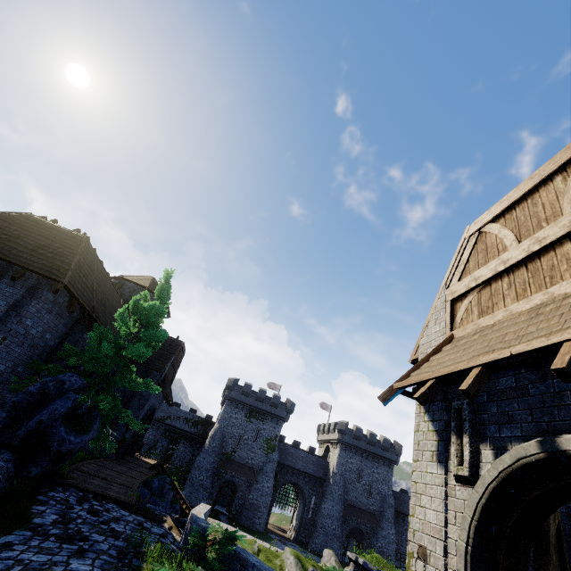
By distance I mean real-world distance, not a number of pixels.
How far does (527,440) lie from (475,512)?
1.27m

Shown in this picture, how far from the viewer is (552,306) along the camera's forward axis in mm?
4234

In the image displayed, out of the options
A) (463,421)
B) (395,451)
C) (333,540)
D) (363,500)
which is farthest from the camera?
(395,451)

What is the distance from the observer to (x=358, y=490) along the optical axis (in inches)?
1738

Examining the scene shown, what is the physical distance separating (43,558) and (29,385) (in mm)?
6652

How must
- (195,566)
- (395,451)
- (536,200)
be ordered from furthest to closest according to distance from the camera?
(395,451) → (195,566) → (536,200)

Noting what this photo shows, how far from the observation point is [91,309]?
1386 cm

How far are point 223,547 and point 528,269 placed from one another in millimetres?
8823

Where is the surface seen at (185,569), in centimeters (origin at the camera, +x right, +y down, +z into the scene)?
(-212, 601, 604)

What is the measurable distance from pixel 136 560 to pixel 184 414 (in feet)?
142

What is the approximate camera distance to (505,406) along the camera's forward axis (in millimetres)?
4523

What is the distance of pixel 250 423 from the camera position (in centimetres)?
4481

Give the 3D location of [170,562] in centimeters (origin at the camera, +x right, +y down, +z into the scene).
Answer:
(-264, 638, 657)

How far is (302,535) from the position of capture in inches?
1671

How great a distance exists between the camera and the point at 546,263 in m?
4.90

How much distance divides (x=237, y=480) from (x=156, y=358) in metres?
29.3

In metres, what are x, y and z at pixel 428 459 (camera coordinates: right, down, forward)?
(2.76, 3.36, 5.51)

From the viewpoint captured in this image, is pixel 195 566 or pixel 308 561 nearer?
pixel 195 566

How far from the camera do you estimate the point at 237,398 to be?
150 feet

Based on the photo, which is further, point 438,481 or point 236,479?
point 236,479

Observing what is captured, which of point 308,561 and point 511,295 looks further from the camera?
point 308,561

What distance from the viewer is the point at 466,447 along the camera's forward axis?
187 inches

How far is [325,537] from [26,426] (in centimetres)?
4561
